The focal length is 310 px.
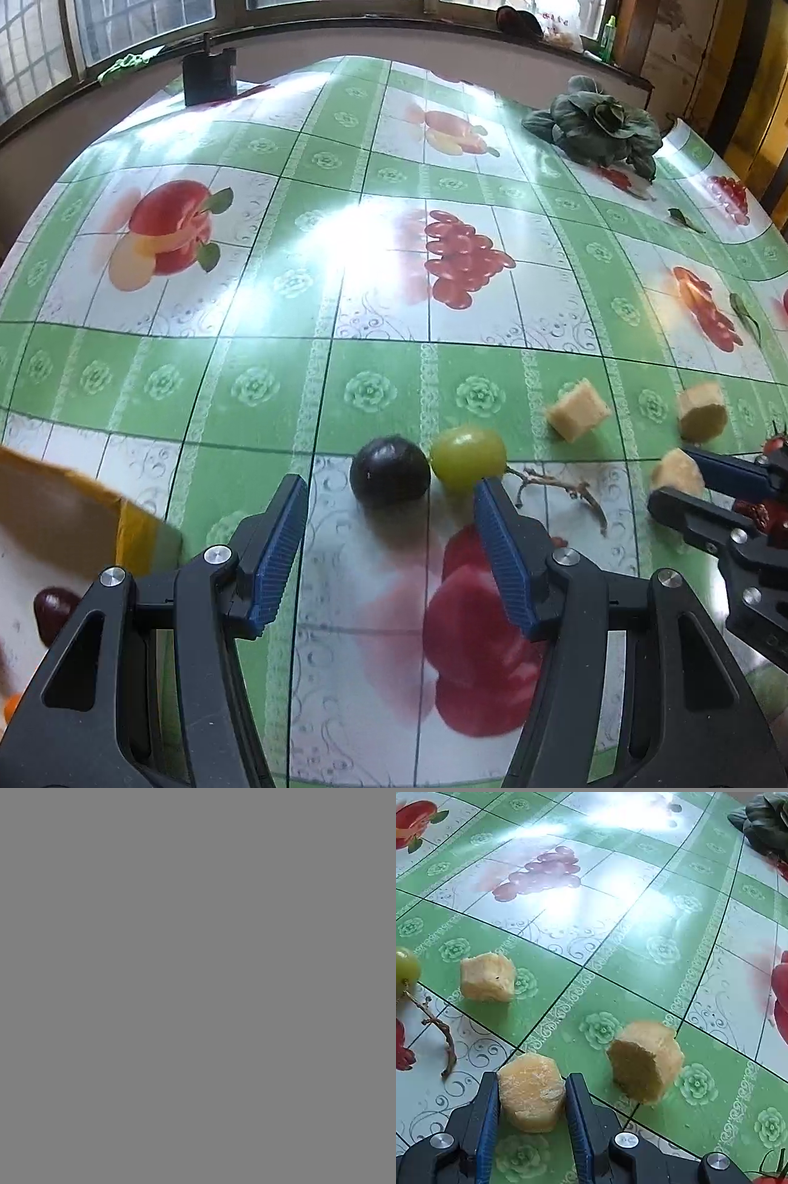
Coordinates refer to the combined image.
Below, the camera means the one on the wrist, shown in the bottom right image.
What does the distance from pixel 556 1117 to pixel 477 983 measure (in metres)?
0.071

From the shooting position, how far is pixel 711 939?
0.640 ft

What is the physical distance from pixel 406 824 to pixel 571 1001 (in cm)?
28.5

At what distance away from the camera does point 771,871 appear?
27.9 centimetres

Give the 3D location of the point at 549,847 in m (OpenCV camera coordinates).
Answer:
(-0.033, -0.127, 0.253)

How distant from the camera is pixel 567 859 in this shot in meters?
0.240

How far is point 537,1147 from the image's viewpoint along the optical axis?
112 mm

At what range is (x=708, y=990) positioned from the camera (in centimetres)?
16.8

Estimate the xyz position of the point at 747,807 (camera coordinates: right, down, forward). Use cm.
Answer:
(21.1, -22.6, 30.2)

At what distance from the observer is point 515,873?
8.84 inches

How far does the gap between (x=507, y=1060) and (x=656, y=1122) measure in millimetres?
74

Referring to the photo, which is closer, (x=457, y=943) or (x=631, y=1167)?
(x=631, y=1167)

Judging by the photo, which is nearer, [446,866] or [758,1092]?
[758,1092]

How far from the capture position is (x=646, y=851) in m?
0.262

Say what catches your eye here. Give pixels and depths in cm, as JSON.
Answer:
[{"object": "yellow fruit chunk", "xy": [531, 1092], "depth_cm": 10.9}]

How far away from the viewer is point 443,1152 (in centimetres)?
6.5

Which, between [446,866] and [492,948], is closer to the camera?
[492,948]

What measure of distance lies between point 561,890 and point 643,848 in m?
0.107
